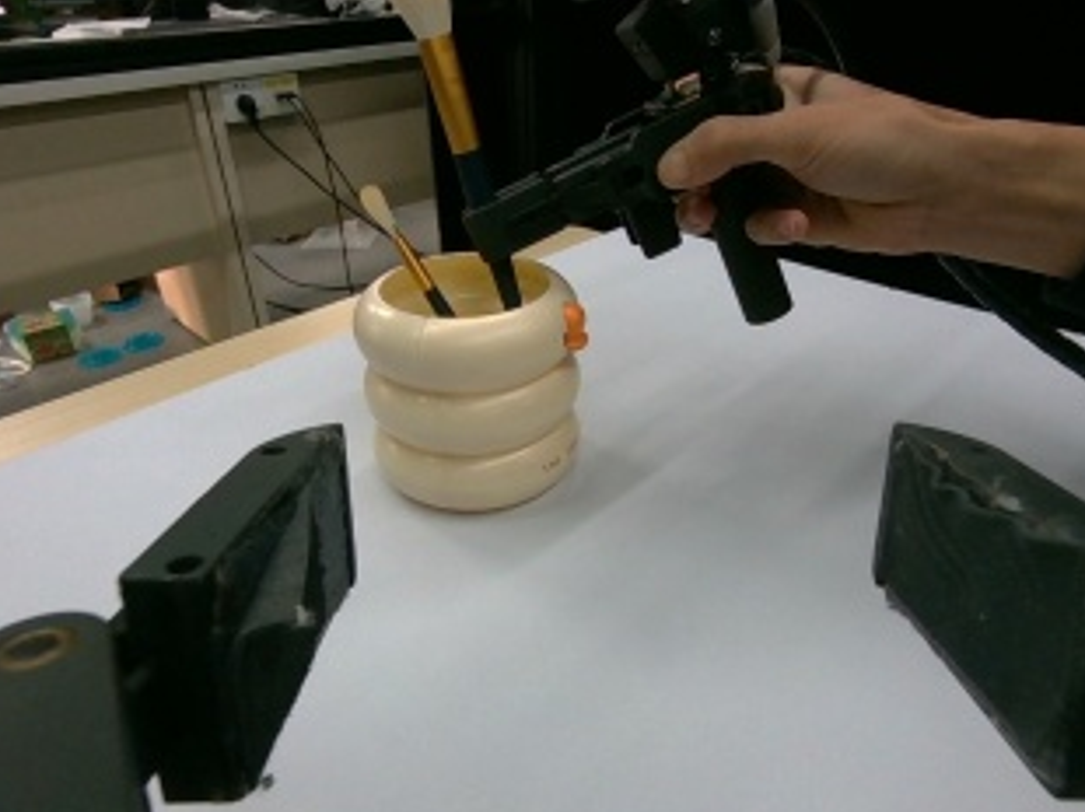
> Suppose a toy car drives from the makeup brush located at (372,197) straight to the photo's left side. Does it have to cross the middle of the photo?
no
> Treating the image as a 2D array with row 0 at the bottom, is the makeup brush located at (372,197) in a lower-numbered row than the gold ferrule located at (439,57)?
yes
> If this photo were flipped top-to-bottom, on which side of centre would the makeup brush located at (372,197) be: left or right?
left
